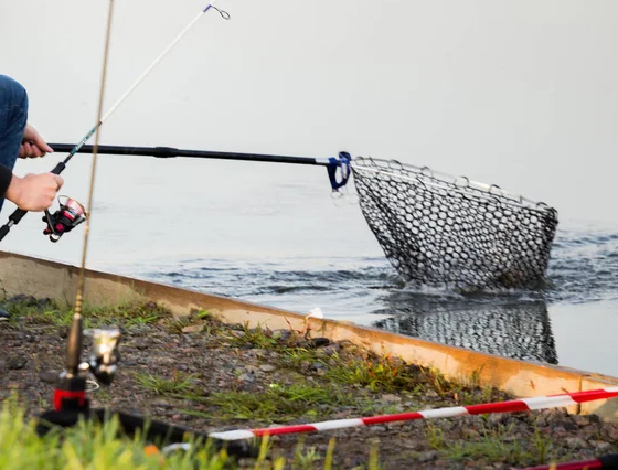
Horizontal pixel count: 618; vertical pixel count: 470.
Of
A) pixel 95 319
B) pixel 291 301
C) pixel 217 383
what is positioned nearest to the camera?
pixel 217 383

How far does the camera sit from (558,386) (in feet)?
19.1

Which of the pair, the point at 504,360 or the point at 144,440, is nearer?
the point at 144,440

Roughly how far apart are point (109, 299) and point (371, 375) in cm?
268

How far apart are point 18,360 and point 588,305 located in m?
6.67

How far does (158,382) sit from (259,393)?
0.31 m

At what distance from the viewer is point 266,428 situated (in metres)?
4.86

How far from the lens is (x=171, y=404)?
18.8 feet

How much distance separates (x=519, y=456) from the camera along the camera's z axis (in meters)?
4.84

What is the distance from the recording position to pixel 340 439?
16.8 ft

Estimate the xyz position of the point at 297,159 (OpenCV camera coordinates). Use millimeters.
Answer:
(-60, -392, 10313)

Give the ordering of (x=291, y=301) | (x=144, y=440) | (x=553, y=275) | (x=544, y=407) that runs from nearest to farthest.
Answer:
(x=144, y=440) → (x=544, y=407) → (x=291, y=301) → (x=553, y=275)

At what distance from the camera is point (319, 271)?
46.5ft

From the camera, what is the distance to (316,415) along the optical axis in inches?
222

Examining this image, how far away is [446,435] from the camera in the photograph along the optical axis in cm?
524

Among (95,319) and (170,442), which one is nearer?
(170,442)

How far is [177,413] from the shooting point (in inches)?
219

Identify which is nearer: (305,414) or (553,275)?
(305,414)

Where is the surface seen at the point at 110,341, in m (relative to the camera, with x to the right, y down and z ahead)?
(-0.38, 0.21, 3.86)

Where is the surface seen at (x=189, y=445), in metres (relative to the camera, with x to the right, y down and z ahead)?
(-0.21, 0.36, 3.45)

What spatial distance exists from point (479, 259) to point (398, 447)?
7152mm

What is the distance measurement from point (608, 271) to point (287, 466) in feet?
35.5

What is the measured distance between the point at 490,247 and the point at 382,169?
113 cm
